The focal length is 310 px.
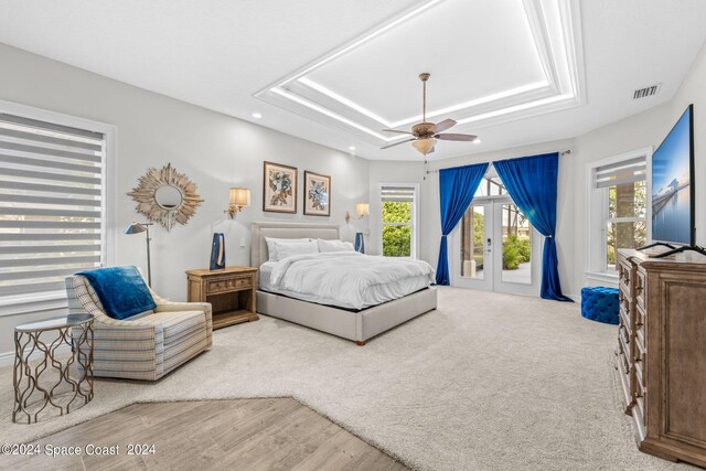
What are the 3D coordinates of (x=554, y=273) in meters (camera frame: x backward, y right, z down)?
(-5.50, 3.52, 0.66)

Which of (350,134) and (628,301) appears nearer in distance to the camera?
(628,301)

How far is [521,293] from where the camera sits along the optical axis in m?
6.04

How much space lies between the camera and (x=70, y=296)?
2.45 metres

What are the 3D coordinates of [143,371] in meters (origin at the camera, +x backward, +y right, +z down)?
(-2.40, -1.60, 1.04)

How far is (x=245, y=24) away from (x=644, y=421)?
3774 millimetres

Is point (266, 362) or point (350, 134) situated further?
point (350, 134)

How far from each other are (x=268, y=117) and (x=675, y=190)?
4.54 metres

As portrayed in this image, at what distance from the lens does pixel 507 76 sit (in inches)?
147

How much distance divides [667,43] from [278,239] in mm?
4765

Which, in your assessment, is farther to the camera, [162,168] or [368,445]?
[162,168]

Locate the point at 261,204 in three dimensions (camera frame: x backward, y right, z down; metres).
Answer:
(-4.98, -1.45, -0.49)

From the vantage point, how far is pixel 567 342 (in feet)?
11.1

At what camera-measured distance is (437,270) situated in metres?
6.99

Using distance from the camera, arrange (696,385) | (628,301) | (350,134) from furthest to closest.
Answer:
(350,134) → (628,301) → (696,385)

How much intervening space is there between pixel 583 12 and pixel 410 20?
1.28 meters

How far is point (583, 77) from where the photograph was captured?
3.32 m

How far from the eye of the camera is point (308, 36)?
269 cm

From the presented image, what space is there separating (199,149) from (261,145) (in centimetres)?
101

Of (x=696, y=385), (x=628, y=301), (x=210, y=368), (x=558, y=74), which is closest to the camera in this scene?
(x=696, y=385)

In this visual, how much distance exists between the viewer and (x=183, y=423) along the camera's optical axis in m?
1.97

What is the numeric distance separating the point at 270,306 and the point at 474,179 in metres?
4.72

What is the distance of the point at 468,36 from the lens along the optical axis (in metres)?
2.96
